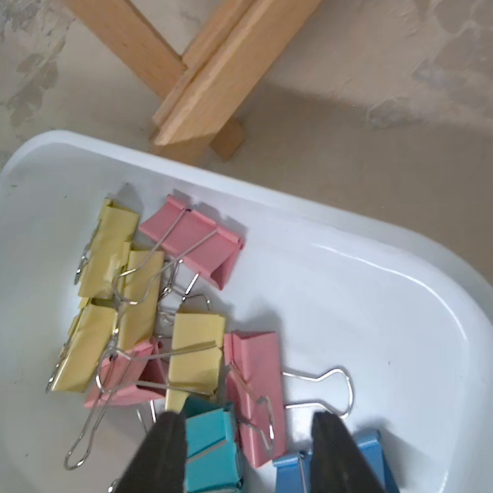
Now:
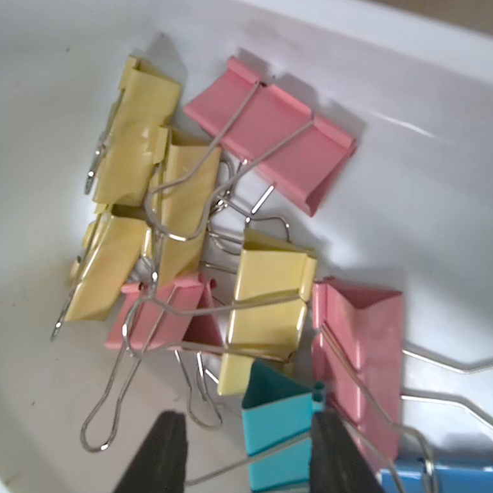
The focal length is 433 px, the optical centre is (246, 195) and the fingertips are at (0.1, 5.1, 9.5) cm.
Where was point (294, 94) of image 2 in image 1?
[205, 214]
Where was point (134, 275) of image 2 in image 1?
[105, 353]
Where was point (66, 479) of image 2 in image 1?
out of view
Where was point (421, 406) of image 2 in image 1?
[297, 410]
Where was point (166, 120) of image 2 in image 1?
[129, 237]
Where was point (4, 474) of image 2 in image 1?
out of view
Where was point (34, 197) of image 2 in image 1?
[36, 296]
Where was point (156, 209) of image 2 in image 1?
[121, 292]
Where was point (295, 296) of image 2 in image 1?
[213, 345]
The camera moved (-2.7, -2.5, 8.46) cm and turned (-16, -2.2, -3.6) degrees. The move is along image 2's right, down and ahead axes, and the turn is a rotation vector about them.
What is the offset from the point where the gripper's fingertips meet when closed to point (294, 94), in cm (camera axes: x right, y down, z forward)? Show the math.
Same point in image 1: (205, 214)
Lens distortion: small
Without the rotation = (205, 214) rotated by (16, 2.2, 3.6) degrees = (224, 89)
Disparity in x = 224 − 294 = -70 px
Pixels from centre = 224 − 246 = -22 px
Depth = (focal length × move right − pixels from centre × move ahead) ÷ disparity = (433 × (-2.7) − (-22) × 8.46) ÷ (-70) = (-1169.1 − (-186.12)) ÷ (-70) = -982.98 ÷ (-70) = 14.0 cm
Right of the camera ≈ 1.6 cm
Down from the camera ≈ -3.1 cm
From the fingertips = (right, down, depth) − fingertips = (1.6, -3.1, 14.0) − (0.1, 5.1, 9.5) = (1.5, -8.2, 4.5) cm
If I closed now, would that point be between the fingertips? no
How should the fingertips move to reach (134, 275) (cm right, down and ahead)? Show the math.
Same point in image 1: (105, 353)
Lens distortion: small, but non-square pixels can throw off triangulation
Depth by eye ≈ 19.1 cm
Right of the camera ≈ -4.9 cm
Down from the camera ≈ 3.3 cm
From the fingertips = (right, down, depth) − fingertips = (-4.9, 3.3, 19.1) − (0.1, 5.1, 9.5) = (-5.0, -1.8, 9.6) cm
If I closed now, would that point be between the fingertips? no
